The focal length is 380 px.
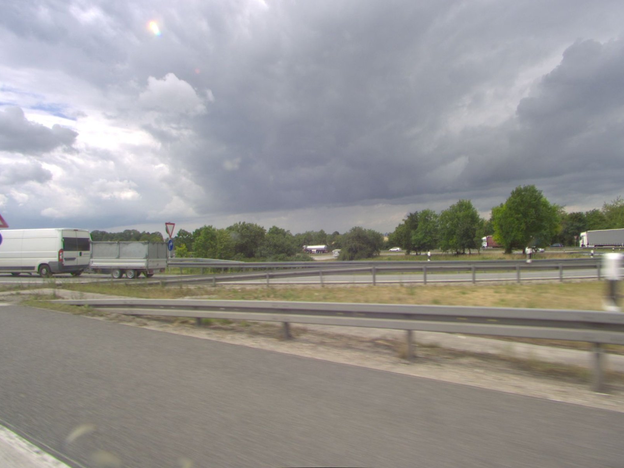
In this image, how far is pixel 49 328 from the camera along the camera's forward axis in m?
6.89

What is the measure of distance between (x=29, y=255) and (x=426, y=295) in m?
19.5

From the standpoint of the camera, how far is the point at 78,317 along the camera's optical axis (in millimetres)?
7796

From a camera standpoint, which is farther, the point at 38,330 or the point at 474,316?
the point at 474,316

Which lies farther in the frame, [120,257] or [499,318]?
[120,257]

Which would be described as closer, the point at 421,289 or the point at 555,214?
the point at 421,289

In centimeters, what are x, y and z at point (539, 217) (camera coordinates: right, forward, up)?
(3928, 6472, 276)

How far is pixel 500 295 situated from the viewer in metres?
11.5

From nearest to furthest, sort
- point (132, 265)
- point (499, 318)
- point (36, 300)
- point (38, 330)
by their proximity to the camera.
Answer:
point (38, 330), point (499, 318), point (36, 300), point (132, 265)

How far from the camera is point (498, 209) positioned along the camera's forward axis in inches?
3003

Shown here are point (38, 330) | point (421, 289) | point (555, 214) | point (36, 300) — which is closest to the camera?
point (38, 330)

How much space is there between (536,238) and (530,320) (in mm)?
67382

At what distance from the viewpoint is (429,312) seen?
8.92 metres

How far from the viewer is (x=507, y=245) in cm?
6919

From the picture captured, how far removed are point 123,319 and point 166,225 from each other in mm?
18342

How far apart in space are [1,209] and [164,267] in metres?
6.65

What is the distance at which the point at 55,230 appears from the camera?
19639 millimetres

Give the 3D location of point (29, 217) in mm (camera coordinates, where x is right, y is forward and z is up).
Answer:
(-10794, 15010, 585)

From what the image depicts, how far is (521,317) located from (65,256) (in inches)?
792

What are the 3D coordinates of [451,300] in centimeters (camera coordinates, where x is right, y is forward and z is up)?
(390, 1049, -177)

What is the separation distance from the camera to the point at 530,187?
68.1 metres

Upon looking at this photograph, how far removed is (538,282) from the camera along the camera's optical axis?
601 inches

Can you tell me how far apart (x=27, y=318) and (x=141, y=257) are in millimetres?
11302
